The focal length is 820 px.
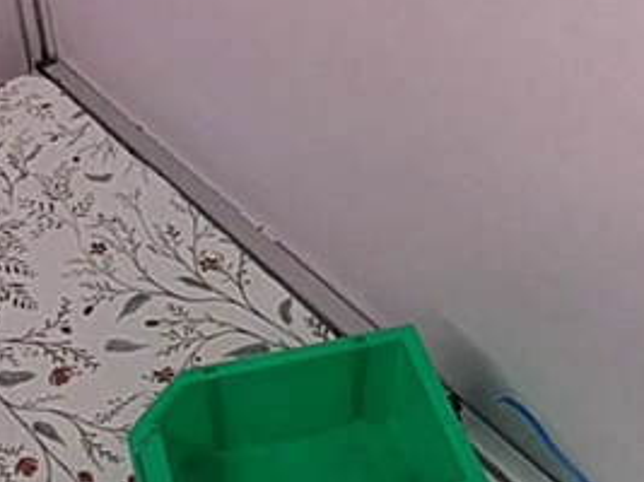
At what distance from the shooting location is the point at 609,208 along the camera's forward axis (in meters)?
0.384

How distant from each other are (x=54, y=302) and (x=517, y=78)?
379mm

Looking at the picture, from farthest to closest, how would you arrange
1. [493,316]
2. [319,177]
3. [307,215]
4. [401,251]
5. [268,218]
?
[268,218]
[307,215]
[319,177]
[401,251]
[493,316]

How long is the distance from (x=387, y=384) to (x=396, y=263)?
9.0 centimetres

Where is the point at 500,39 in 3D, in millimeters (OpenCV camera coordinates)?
(87, -101, 396)

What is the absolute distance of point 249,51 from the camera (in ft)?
1.892

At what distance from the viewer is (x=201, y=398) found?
18.30 inches

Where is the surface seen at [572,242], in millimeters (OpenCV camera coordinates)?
(130, -1, 414)

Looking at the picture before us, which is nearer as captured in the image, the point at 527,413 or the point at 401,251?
the point at 527,413

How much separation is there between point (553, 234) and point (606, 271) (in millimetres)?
36

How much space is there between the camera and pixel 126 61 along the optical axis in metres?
0.741

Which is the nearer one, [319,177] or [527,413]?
[527,413]

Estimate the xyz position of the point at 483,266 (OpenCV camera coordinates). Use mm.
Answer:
(95, 14, 479)

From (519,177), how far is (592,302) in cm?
7.7

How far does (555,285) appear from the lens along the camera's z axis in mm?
436

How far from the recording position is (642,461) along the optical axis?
433 mm

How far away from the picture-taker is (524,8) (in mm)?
376

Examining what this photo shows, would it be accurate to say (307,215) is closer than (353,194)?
No

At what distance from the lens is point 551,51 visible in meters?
0.374

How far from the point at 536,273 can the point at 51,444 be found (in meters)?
0.322

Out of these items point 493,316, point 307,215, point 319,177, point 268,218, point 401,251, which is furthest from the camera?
point 268,218

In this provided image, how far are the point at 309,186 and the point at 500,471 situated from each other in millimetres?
240

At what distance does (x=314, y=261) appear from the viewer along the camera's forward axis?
2.066 ft
